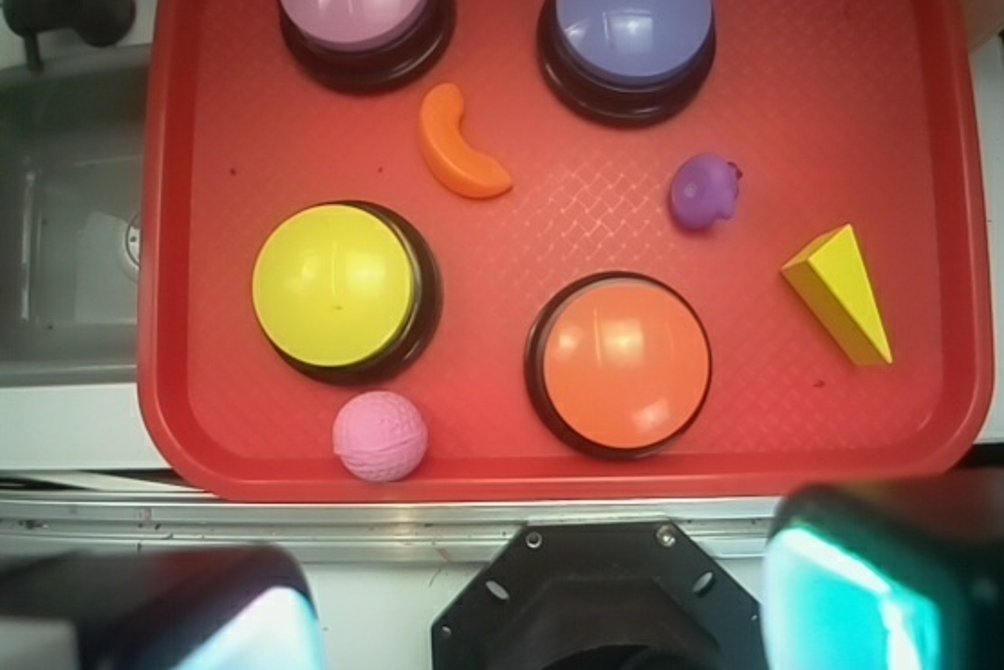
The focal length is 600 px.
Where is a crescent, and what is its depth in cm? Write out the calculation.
Pixel: (461, 143)
Opposite edges: (425, 95), (485, 198)
Span in pixels = √((485 − 425)² + (198 − 95)²) = 119 px
True span ≈ 5.5 cm
Depth = focal length × true span ÷ span in pixels = 600 × 5.5 ÷ 119 = 27.7 cm
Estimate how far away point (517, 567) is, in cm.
26.2
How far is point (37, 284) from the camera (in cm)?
29.7
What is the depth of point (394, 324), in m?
0.253
